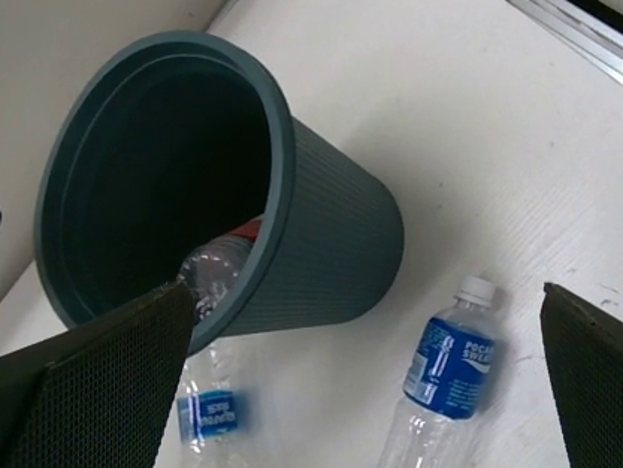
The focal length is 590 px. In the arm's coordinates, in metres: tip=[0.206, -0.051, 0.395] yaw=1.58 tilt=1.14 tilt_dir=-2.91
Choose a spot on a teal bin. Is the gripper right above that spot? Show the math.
Teal bin: at (315, 217)
Where the gripper would land: (584, 337)
Offset right in the picture ≈ -0.145 m
Offset up in the picture ≈ 0.077 m
Picture right, in the arm's axes = (cos(yaw), sin(yaw)) = (cos(1.58), sin(1.58)) = (-0.009, 1.000)
Picture up, in the arm's axes = (-sin(yaw), cos(yaw)) = (-1.000, -0.009)
Move = offset right × picture right + offset up × picture up = -0.145 × (-0.009, 1.000) + 0.077 × (-1.000, -0.009) = (-0.076, -0.146) m
Goal = tip + move = (0.206, -0.051) + (-0.076, -0.146) = (0.130, -0.197) m
Length of the move = √((-0.076)² + (-0.146)²) = 0.165 m
Lined up (within 0.02 m)? 0.165 ≥ 0.02, so no
